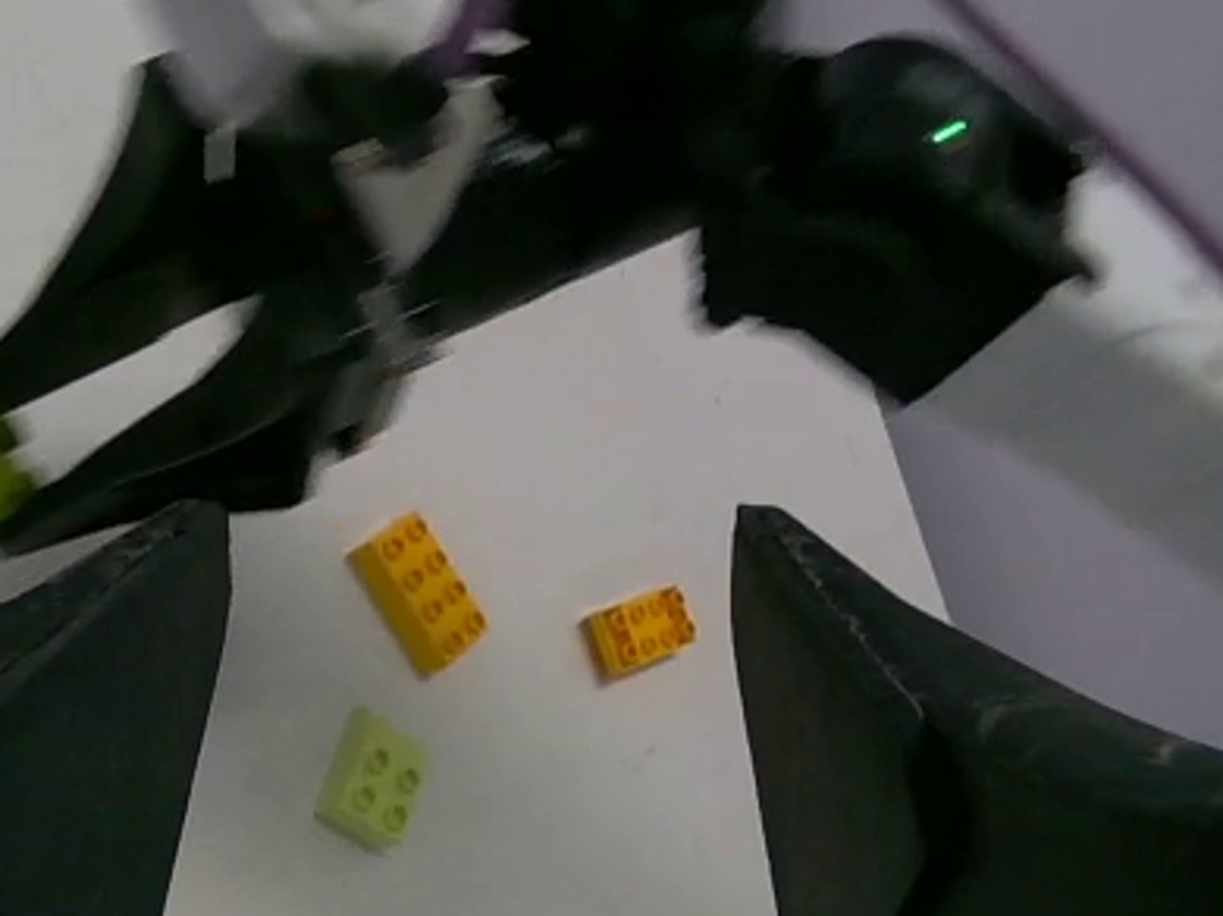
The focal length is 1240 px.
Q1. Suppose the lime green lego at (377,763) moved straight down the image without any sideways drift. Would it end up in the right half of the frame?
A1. No.

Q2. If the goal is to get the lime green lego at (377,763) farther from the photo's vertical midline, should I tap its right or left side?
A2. Right.

